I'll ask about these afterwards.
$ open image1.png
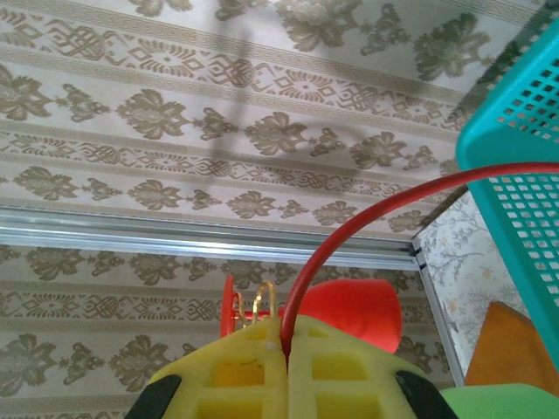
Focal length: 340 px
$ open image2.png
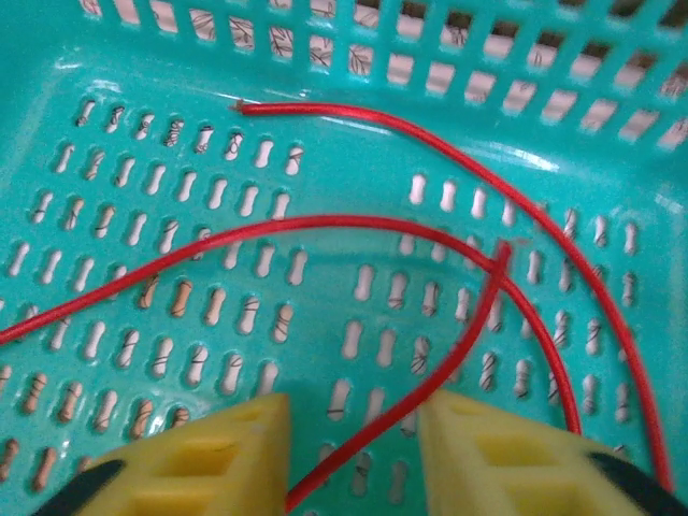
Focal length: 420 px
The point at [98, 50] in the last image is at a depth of 11.8 cm.
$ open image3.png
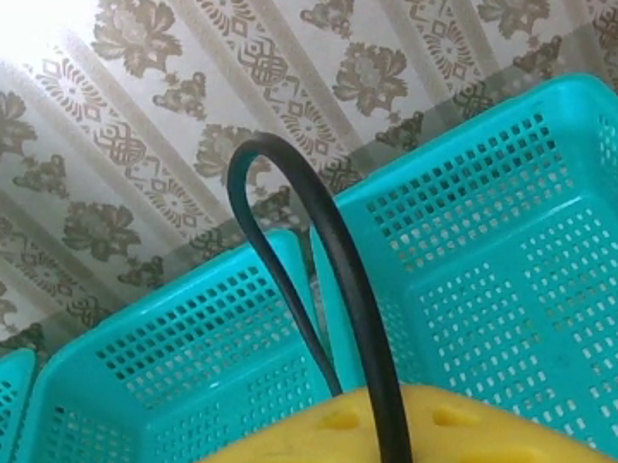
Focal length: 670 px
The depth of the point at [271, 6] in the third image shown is 52.4 cm.
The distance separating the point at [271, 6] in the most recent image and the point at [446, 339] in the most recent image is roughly 30.2 cm.
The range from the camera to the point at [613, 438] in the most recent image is 42.5 cm.
